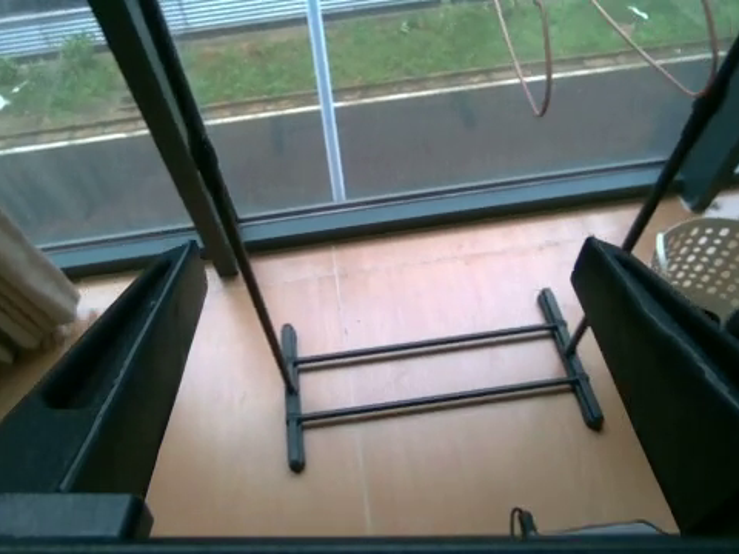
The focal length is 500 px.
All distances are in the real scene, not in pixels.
1. How far would I have to move to get from point (368, 339) to point (419, 226) in a straight line?
~0.43 m
2. Quick one: depth of point (310, 263)?
Close to 1.57 m.
3. How far is point (159, 122) located from point (313, 82)?
Looks like 0.39 m.
4. I want to know how far point (377, 170) is from the camera.
It's about 1.52 m away.
5. Between point (419, 226) and point (159, 122), which is nearer the lens?
That's point (159, 122).
6. Guess how far point (313, 82) is from the lens.
Maybe 1.26 m.
